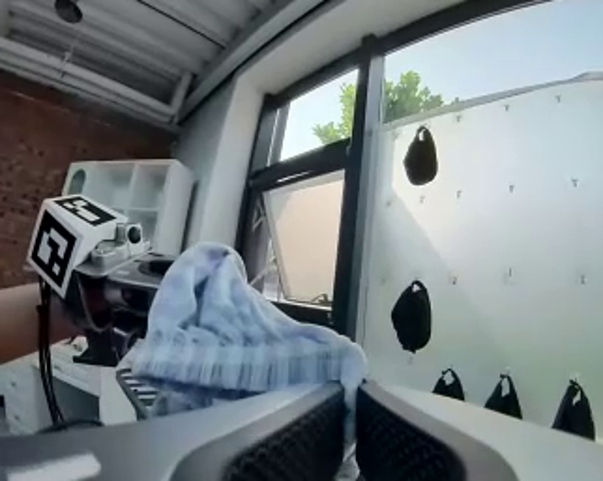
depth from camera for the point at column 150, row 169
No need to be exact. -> It's 182 centimeters away.
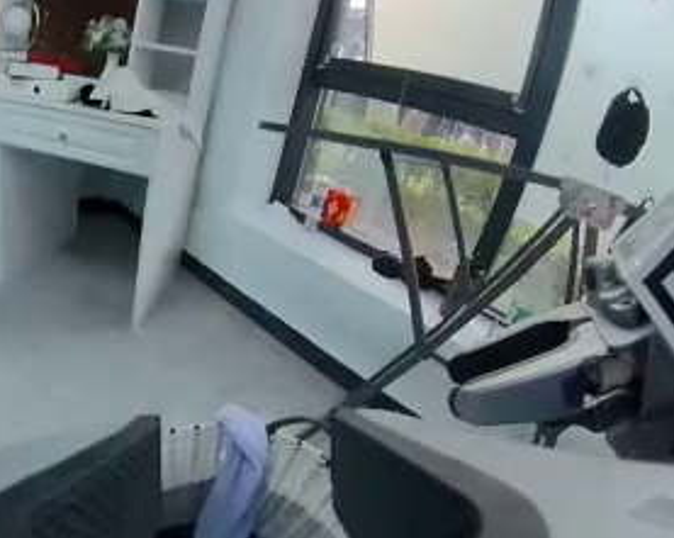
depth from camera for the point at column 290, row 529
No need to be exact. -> It's 61 centimeters away.
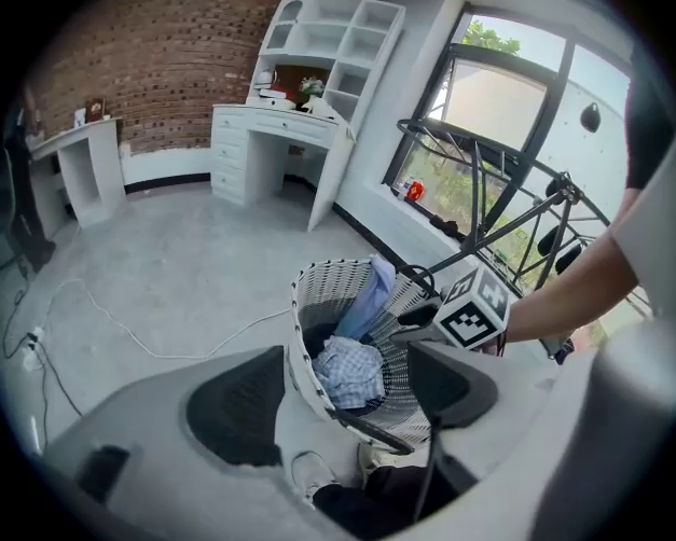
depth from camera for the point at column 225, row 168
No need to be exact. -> It's 99 centimeters away.
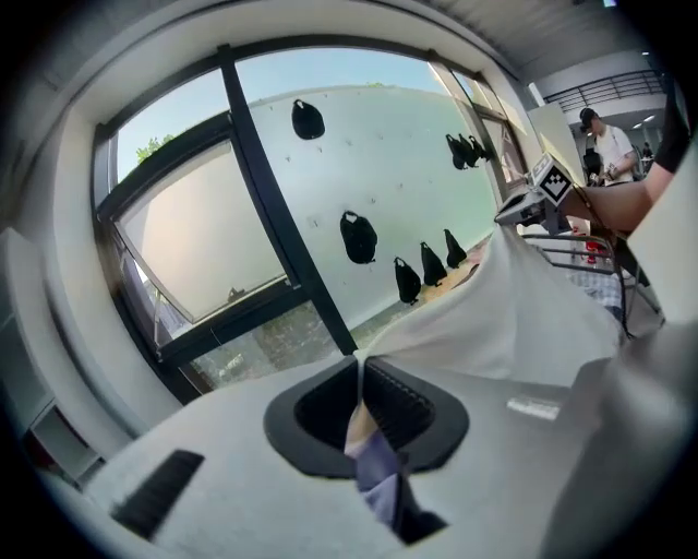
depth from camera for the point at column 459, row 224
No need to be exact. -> It's 98 centimeters away.
